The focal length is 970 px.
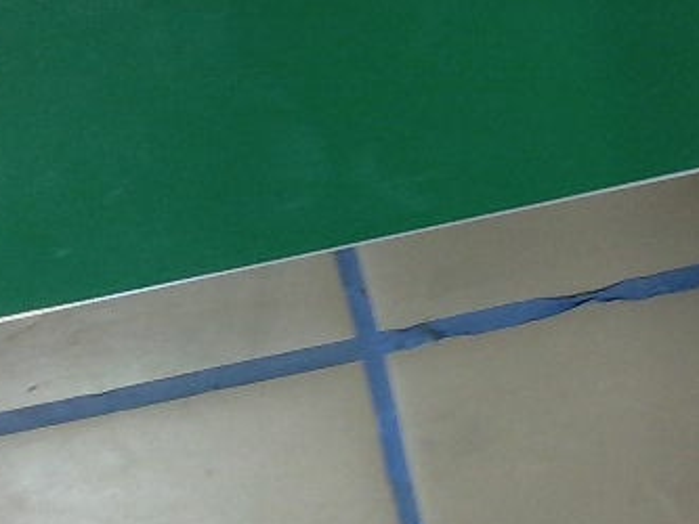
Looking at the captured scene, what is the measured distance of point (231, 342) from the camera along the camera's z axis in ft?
1.372

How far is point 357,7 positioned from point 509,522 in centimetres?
23.1

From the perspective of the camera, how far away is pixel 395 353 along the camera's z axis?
1.360 ft

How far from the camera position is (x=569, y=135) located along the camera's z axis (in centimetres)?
32.7

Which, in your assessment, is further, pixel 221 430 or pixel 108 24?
pixel 221 430

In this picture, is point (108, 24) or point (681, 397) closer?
point (108, 24)

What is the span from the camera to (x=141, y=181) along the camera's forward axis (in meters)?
0.340

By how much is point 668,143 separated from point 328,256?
14.9cm

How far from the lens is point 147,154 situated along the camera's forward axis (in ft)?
1.113

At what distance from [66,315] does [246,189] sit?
0.129 meters

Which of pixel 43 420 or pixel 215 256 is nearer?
pixel 215 256

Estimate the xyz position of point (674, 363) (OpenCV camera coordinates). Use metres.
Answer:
(0.138, 0.043, 0.408)

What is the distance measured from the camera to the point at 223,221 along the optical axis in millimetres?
339

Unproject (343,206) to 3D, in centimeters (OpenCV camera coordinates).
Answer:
(-0.2, -1.9, 33.5)

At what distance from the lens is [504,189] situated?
33.0cm

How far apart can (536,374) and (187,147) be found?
0.178 m

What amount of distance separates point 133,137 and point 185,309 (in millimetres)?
101

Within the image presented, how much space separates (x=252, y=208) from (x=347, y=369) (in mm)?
108

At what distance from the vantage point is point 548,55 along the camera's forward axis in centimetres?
32.6

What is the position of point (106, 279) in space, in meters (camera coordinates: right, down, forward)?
(-0.085, 0.006, 0.344)

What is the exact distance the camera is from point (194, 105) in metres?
0.337
